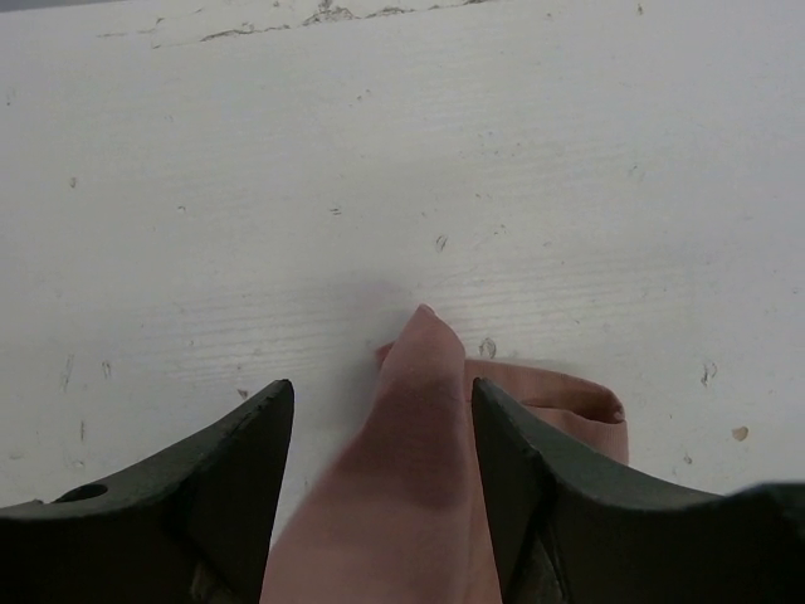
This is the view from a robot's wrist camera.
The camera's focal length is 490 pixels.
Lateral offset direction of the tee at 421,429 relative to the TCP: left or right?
Right
